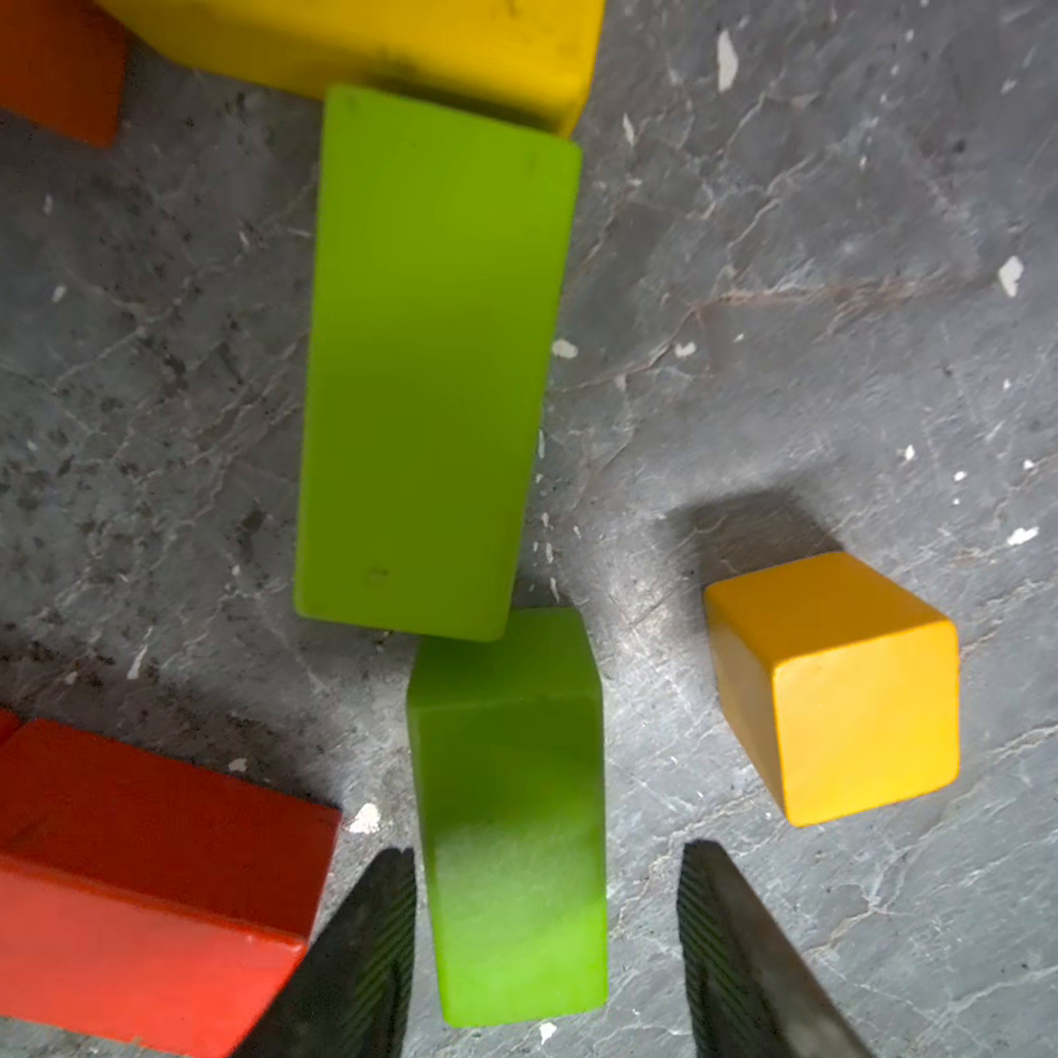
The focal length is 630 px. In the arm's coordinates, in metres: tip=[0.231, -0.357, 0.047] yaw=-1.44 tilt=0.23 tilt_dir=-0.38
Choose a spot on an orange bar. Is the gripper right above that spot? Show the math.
Orange bar: pixel (37, 56)
Spot straight below the gripper: (548, 892)
Offset right in the image ≈ -0.060 m
Offset up in the image ≈ 0.107 m
Image right, in the arm's axes = (cos(yaw), sin(yaw)) = (cos(-1.44), sin(-1.44)) = (0.130, -0.991)
Image up, in the arm's axes = (-sin(yaw), cos(yaw)) = (0.991, 0.130)
Move = offset right · image right + offset up · image up = -0.060 · (0.130, -0.991) + 0.107 · (0.991, 0.130) = (0.098, 0.073) m
Target = tip + move = (0.231, -0.357) + (0.098, 0.073) = (0.329, -0.284) m
Length of the move = √(0.098² + 0.073²) = 0.122 m
Lined up (within 0.02 m)? 0.122 ≥ 0.02, so no
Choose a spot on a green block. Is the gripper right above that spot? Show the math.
Green block: pixel (447, 192)
Spot straight below the gripper: (548, 892)
Offset right in the image ≈ -0.011 m
Offset up in the image ≈ 0.091 m
Image right, in the arm's axes = (cos(yaw), sin(yaw)) = (cos(-1.44), sin(-1.44)) = (0.130, -0.991)
Image up, in the arm's axes = (-sin(yaw), cos(yaw)) = (0.991, 0.130)
Move = offset right · image right + offset up · image up = -0.011 · (0.130, -0.991) + 0.091 · (0.991, 0.130) = (0.089, 0.023) m
Target = tip + move = (0.231, -0.357) + (0.089, 0.023) = (0.320, -0.334) m
Length of the move = √(0.089² + 0.023²) = 0.092 m
Lined up (within 0.02 m)? 0.092 ≥ 0.02, so no
